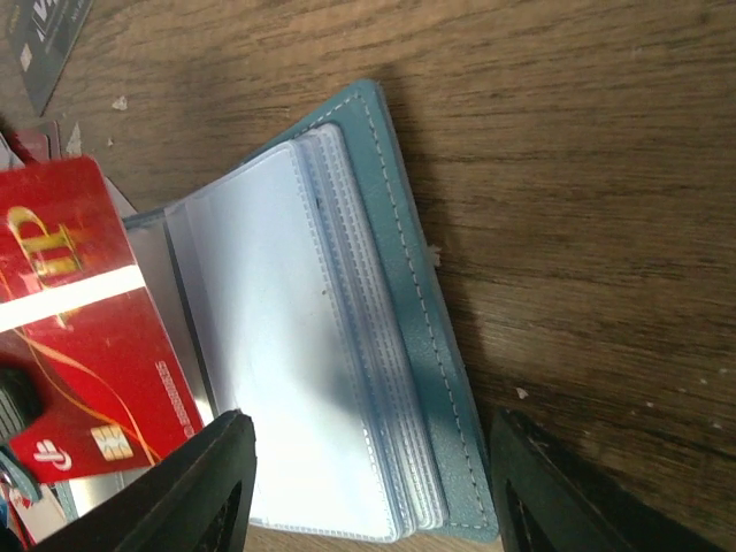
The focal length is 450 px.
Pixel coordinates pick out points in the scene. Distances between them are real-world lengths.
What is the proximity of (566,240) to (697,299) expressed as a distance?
2.3cm

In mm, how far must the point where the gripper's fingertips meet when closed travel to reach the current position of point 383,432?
4

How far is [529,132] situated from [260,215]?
6.3 centimetres

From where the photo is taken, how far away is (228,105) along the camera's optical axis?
0.445 ft

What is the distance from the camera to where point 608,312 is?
0.273 feet

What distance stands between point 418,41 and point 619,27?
0.131 ft

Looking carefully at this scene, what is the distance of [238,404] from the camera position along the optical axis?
125mm

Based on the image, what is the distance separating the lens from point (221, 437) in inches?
3.16

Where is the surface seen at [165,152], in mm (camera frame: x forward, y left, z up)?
(156, 70, 43)

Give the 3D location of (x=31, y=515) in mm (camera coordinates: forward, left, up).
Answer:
(274, 206, -148)

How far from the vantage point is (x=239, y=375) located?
0.123m

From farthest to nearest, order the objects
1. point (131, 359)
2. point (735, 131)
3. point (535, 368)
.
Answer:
point (131, 359) → point (535, 368) → point (735, 131)

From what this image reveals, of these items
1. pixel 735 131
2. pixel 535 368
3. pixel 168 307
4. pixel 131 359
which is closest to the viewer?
pixel 735 131

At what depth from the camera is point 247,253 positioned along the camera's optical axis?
0.114m

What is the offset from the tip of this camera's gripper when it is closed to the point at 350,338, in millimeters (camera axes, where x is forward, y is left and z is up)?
(4, 5, 21)

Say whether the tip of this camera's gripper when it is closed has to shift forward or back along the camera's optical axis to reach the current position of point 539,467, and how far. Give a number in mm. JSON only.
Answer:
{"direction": "back", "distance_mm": 23}

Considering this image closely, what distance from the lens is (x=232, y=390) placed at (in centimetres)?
12.6

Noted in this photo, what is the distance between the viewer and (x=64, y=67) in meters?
0.191

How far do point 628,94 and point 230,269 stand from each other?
3.80 inches

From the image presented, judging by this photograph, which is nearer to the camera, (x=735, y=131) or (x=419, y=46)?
(x=735, y=131)

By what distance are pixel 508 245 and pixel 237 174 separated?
0.068 metres

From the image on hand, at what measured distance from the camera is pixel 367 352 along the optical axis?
0.325ft

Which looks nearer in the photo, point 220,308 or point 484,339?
point 484,339

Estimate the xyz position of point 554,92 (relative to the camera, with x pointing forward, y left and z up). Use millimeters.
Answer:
(84, -36, 35)

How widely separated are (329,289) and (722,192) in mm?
73

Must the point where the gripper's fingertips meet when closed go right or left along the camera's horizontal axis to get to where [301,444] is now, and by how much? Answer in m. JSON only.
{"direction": "left", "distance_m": 0.017}
